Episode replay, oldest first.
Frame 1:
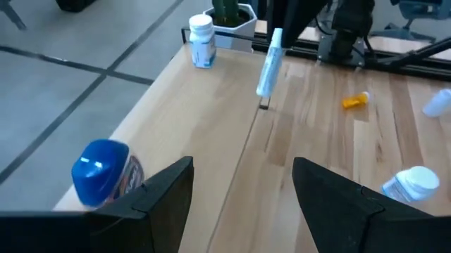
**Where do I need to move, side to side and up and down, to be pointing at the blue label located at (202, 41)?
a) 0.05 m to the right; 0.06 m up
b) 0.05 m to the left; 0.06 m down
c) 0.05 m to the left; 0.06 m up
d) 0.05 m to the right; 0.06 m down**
c) 0.05 m to the left; 0.06 m up

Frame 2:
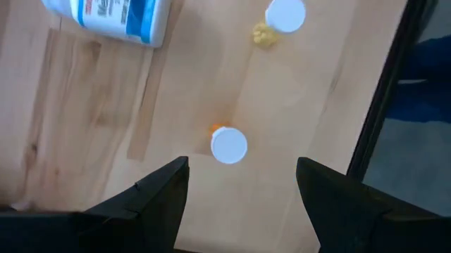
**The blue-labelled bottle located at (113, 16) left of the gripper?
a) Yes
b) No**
a) Yes

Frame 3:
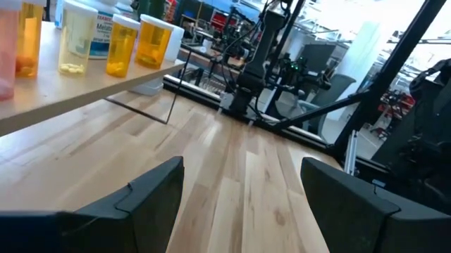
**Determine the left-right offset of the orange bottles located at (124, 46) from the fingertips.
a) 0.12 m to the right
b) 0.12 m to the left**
b) 0.12 m to the left

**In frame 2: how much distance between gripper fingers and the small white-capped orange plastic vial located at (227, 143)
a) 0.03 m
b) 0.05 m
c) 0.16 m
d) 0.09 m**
b) 0.05 m

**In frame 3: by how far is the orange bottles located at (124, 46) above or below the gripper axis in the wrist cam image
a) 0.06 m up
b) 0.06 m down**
a) 0.06 m up

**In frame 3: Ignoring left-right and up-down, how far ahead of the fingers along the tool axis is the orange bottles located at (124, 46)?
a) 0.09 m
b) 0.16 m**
b) 0.16 m

